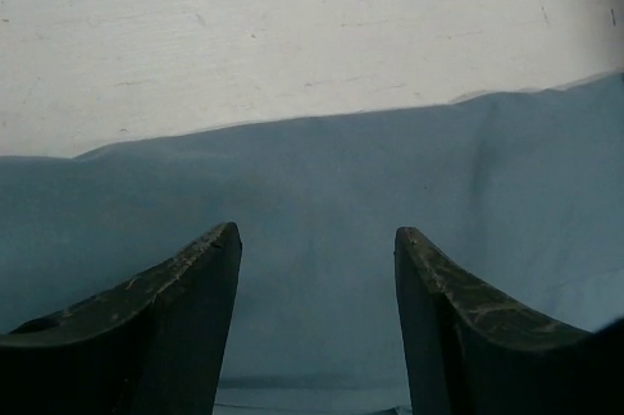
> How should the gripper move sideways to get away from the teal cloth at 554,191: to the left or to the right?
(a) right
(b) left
b
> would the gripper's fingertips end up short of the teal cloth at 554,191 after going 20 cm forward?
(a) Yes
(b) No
b
